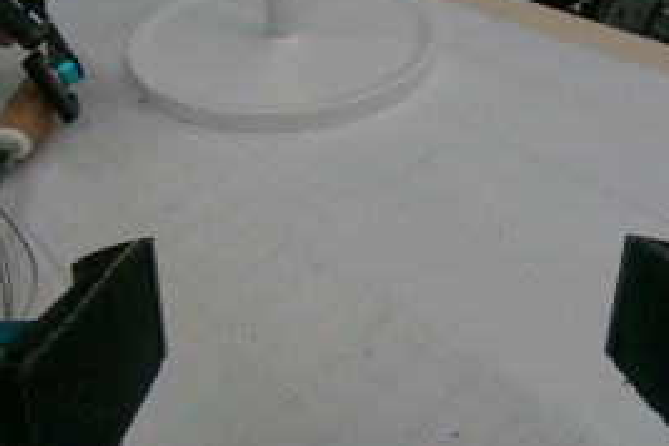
Toward which side of the frame must the handle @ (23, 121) be moved to get to the white stand @ (264, 56)? Select left or right.
a: left b: right
b
I'm curious, is the handle wider than 1 cm?
a: No b: Yes
b
